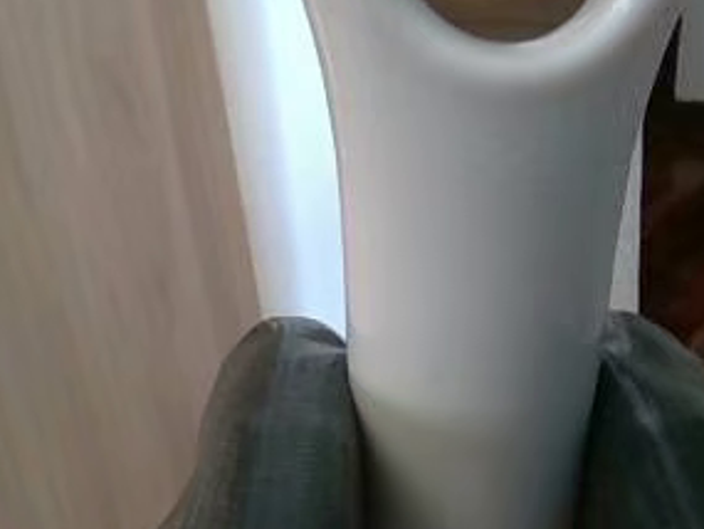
| depth excess of pixel x=85, y=505 over pixel x=8, y=3 | 15 cm. |
| viewer distance to pixel x=159, y=268 | 111 cm. |
| straight-line distance pixel x=608, y=332 to pixel x=159, y=268 | 105 cm. |
| camera range to pixel x=124, y=124 | 105 cm. |
| pixel x=381, y=53 camera distance | 6 cm. |
| pixel x=608, y=332 distance from viewpoint | 9 cm. |
| pixel x=65, y=503 camera range | 107 cm. |
